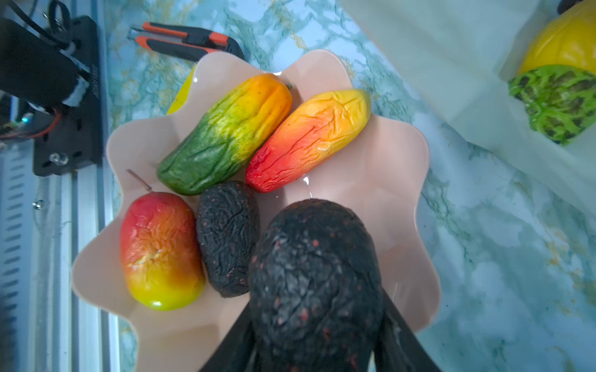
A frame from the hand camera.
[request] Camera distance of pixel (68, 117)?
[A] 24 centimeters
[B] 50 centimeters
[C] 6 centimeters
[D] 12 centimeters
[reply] A
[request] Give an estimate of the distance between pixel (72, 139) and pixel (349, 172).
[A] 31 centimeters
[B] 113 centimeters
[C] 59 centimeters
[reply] A
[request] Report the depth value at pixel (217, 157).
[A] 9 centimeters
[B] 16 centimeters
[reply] B
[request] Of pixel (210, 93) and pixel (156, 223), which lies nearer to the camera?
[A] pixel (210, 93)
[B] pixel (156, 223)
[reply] B
